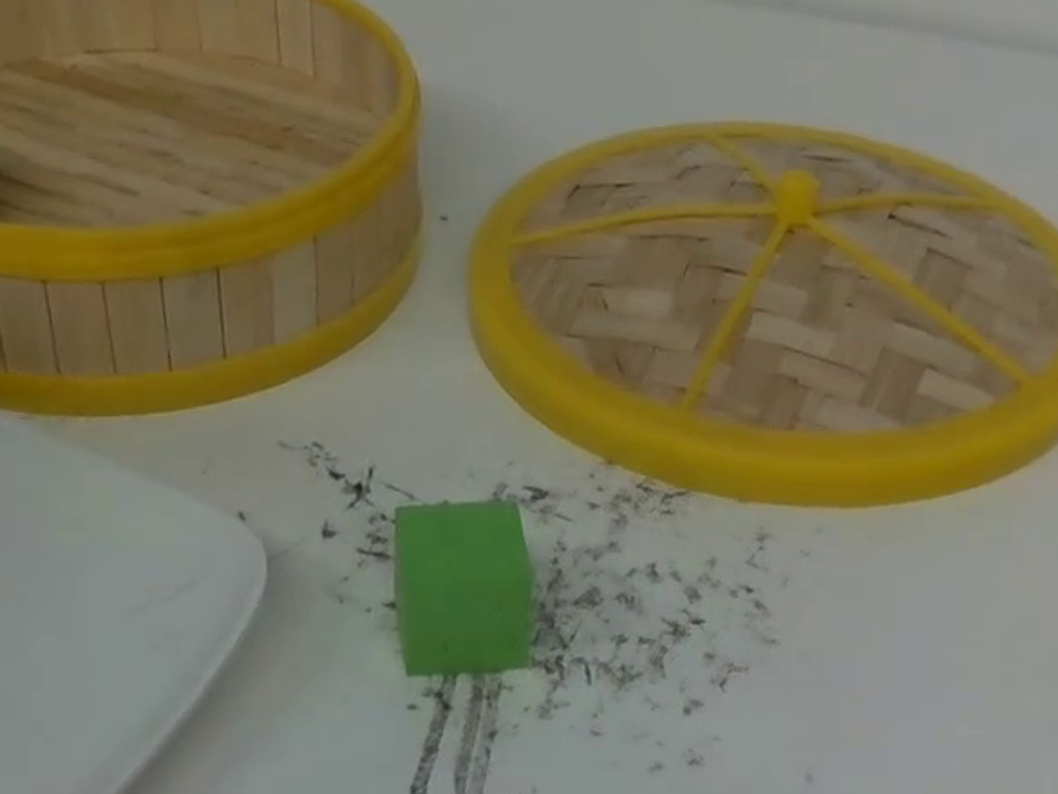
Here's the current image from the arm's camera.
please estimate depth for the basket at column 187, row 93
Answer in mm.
650 mm
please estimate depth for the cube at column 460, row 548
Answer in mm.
444 mm
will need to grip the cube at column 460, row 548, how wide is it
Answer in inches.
1.5 in
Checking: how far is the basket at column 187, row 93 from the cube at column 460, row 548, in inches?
11.7 in
